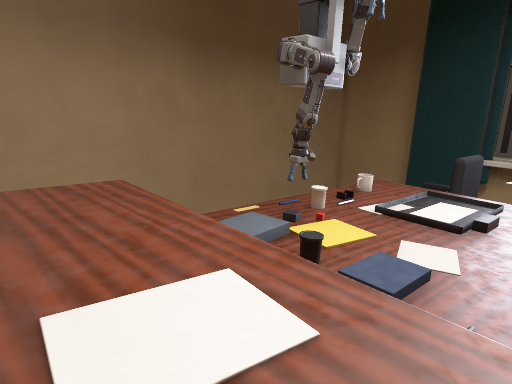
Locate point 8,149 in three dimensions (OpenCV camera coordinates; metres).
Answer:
(-1.500, -0.258, 2.163)

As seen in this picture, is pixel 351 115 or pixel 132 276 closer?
pixel 132 276

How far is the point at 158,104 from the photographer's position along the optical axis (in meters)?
2.746

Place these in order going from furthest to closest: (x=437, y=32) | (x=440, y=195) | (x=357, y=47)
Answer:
(x=437, y=32)
(x=440, y=195)
(x=357, y=47)

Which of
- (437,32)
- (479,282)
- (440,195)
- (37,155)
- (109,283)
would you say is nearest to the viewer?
(109,283)

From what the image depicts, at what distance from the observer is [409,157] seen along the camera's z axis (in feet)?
11.900

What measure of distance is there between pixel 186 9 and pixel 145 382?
292.2 cm

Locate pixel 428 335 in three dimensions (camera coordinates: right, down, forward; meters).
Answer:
(0.204, 0.170, 0.422)

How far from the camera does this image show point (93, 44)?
7.748ft

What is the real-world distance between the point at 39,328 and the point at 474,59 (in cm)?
366.8

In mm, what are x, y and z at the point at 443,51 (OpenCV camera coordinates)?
(1714, -1284, 3262)

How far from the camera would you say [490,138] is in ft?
10.199

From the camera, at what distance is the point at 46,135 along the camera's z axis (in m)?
2.283

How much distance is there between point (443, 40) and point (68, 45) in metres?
3.094

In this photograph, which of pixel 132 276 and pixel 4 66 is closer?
pixel 132 276

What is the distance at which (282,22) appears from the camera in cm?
341.8

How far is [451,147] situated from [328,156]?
137.9cm

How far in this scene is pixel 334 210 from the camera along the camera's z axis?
1.680 meters

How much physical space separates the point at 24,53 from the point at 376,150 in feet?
11.153

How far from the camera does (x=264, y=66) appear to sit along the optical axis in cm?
337.7

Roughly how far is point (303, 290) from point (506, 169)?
3.441 m

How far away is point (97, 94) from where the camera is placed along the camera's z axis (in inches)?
96.02

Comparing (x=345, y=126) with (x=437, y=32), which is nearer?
(x=437, y=32)
